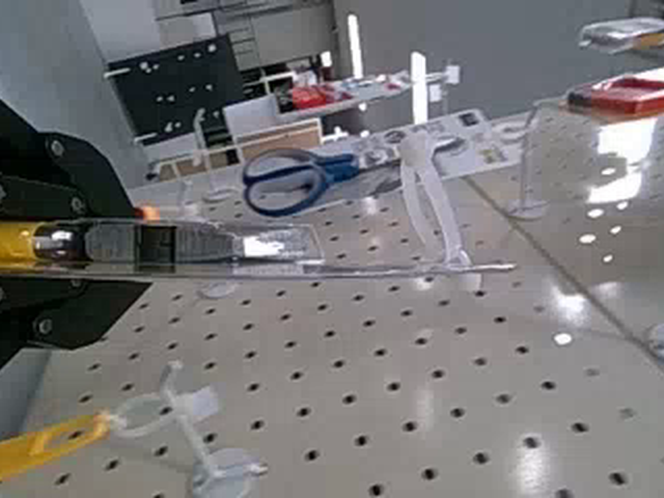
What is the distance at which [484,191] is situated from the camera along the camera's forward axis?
0.449 metres

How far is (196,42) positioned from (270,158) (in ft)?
14.172

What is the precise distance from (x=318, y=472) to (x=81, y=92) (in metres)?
4.109

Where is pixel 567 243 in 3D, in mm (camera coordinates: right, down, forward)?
(194, -4, 366)

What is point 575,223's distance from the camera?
1.268ft

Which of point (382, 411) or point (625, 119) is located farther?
point (625, 119)

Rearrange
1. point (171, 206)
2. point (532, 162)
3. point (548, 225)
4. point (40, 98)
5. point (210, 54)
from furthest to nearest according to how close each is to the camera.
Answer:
point (210, 54)
point (40, 98)
point (171, 206)
point (532, 162)
point (548, 225)

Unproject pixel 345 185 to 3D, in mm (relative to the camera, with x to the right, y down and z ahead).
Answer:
(10, -47, 332)

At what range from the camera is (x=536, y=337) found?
0.963ft

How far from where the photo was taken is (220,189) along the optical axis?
0.533 meters

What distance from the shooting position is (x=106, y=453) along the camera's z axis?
0.270 m

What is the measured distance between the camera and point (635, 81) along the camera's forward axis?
1.302 feet

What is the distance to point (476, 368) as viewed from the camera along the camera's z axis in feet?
0.923

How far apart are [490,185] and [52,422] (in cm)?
42.0

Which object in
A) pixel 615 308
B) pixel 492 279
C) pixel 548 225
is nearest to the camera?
pixel 615 308

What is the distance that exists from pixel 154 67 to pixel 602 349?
4553mm

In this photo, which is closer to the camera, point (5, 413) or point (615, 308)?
point (615, 308)

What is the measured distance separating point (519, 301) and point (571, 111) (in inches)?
8.00

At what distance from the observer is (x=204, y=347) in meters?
0.330

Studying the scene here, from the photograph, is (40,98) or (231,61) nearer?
(40,98)

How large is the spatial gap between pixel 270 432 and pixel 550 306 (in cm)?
20.8

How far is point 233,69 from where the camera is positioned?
4277 millimetres

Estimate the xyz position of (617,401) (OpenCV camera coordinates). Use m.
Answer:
(0.161, 0.086, 0.249)
